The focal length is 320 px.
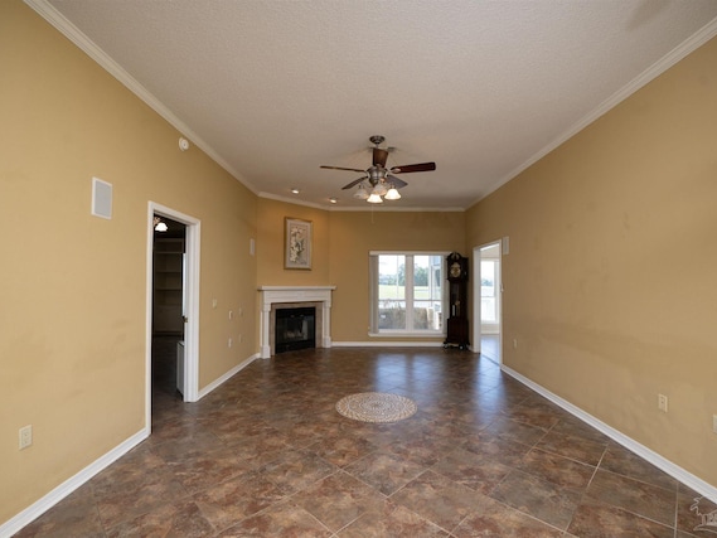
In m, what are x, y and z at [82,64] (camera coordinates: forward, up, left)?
(2.14, 1.35, 1.82)

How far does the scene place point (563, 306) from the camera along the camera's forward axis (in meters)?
3.50

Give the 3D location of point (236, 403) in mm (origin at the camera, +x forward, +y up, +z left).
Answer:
(3608, -1500, 1359)

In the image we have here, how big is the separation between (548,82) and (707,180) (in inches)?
49.0

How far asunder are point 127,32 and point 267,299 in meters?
4.21

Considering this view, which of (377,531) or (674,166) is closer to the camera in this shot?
(377,531)

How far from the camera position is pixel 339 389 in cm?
411

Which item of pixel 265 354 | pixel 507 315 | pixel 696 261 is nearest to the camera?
pixel 696 261

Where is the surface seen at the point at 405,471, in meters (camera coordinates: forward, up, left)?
(2.34, -1.46, -0.34)

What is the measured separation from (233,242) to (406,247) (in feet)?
11.7

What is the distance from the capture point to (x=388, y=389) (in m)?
4.12

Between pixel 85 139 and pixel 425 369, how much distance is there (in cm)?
476

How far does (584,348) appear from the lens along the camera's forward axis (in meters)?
3.18

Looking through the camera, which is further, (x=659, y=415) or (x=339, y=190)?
(x=339, y=190)

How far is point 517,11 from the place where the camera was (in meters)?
1.85

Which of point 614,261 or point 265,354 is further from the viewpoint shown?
point 265,354

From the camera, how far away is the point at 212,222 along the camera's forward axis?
3991 millimetres

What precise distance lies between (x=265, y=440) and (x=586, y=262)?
134 inches

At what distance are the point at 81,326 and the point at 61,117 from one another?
1329mm

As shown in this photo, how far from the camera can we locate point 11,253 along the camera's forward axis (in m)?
1.73

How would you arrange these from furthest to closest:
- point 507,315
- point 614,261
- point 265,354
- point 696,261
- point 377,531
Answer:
point 265,354
point 507,315
point 614,261
point 696,261
point 377,531

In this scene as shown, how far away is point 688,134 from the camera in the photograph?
2.20 meters

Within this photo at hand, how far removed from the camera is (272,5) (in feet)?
6.00
